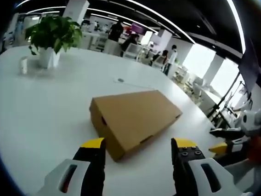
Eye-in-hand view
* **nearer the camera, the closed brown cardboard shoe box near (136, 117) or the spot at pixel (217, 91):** The closed brown cardboard shoe box near (136, 117).
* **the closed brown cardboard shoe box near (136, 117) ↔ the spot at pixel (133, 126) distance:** 1.2 inches.
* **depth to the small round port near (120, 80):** 22.6 inches.
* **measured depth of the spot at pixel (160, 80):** 34.7 inches.
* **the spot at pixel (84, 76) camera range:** 18.4 inches.
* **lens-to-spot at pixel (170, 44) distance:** 227.1 inches.
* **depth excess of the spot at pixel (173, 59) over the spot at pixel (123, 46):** 32.3 inches.
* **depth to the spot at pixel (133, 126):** 8.4 inches.
